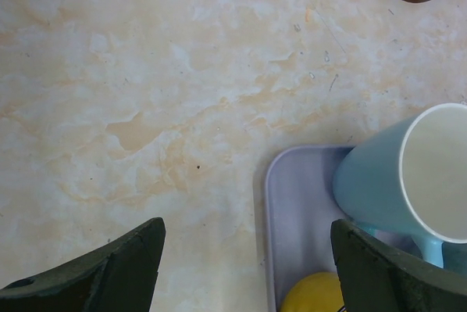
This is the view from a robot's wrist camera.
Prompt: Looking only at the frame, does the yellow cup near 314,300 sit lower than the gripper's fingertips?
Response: Yes

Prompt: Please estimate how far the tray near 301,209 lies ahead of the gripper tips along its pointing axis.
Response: 0.075 m

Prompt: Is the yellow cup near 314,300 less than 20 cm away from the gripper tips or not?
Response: Yes

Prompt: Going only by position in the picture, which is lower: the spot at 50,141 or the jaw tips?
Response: The jaw tips

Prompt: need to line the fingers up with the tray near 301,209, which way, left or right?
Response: Right

